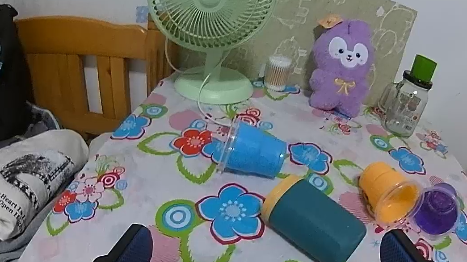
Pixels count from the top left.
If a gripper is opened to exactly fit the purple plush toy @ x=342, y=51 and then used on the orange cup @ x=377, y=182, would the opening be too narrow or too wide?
too wide
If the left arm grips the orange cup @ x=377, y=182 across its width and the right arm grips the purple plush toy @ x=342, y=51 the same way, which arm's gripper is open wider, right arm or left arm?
right arm
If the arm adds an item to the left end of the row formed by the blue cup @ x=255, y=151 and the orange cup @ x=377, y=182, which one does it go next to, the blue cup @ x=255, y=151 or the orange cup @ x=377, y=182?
the blue cup
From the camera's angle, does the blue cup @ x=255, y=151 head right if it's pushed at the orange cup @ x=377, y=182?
yes
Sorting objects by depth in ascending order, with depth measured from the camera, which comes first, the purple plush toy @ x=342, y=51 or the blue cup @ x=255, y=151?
the blue cup
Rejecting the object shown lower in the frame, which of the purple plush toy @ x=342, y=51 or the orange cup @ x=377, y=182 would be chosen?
the purple plush toy
